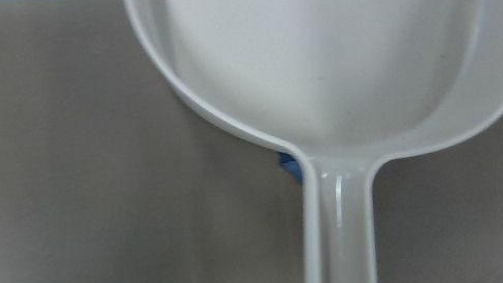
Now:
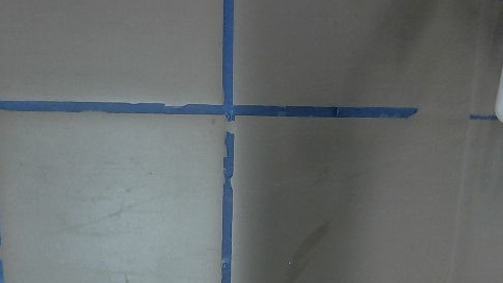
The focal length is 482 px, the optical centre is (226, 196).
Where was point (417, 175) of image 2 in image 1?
out of view
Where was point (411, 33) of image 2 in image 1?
[178, 257]
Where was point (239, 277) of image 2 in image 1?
out of view
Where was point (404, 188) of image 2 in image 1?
out of view
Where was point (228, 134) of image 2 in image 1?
out of view
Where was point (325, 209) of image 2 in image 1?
out of view
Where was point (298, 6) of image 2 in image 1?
out of view
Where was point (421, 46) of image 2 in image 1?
[199, 274]
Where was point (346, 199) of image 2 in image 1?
out of view
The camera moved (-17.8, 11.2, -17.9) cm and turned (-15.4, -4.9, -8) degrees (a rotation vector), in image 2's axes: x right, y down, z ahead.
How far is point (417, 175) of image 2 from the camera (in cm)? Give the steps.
Match in image 1: out of view, so can't triangulate
Depth: about 48.4 cm
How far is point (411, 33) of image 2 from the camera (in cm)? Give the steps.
Match in image 1: (178, 257)
Lens distortion: small
With the camera's turn undone = (178, 257) rotated by (15.4, 4.9, 8) degrees = (220, 123)
Disparity in x = 220 - 411 = -191 px
Pixels from centre = 220 - 226 = -6 px
Depth = (focal length * move right - pixels from centre * move ahead) / disparity = (482 * (-17.8) - (-6) * (-17.9)) / (-191) = (-8579.6 - 107.4) / (-191) = -8687 / (-191) = 45.5 cm
